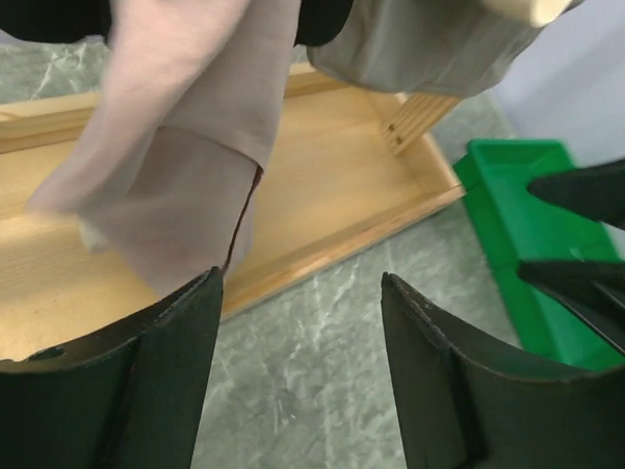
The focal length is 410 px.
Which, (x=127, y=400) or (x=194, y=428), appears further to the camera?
(x=194, y=428)

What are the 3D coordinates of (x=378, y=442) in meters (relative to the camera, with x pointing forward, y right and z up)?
(0.420, 0.068, -0.216)

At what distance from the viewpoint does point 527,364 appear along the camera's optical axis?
68 mm

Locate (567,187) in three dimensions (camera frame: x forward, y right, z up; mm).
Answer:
(256, 163, 30)

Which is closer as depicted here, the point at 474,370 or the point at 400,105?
the point at 474,370

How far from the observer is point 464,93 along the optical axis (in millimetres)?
358

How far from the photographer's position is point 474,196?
1.930ft

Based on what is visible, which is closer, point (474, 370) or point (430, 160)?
point (474, 370)

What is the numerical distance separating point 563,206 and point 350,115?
1.170 feet

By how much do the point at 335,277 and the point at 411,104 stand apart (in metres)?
0.244

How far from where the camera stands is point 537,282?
0.728 feet

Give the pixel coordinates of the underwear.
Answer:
(183, 137)

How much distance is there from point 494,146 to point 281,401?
480mm

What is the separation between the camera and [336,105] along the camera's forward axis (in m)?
0.566

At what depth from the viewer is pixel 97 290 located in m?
0.358

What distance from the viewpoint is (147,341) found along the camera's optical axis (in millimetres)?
86

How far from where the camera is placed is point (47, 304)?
1.108ft

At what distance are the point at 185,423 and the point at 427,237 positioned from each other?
0.489m
